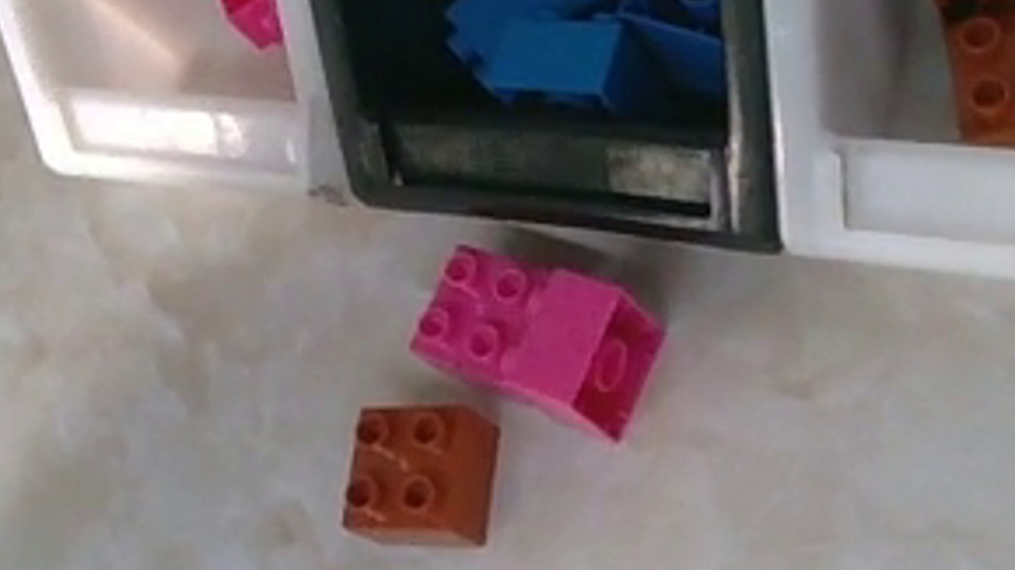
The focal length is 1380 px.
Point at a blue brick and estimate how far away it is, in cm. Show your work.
Position in the image: (572, 61)
Opposite edges: (497, 51), (653, 71)
Span in pixels = sqrt((653 - 497)^2 + (71 - 51)^2) = 157 px
Physical span ≈ 3.9 cm
Depth = focal length * physical span / span in pixels = 1380 * 3.9 / 157 = 34.3 cm
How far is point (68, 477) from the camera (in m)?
0.415
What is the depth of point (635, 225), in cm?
33.3
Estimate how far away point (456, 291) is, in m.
0.360
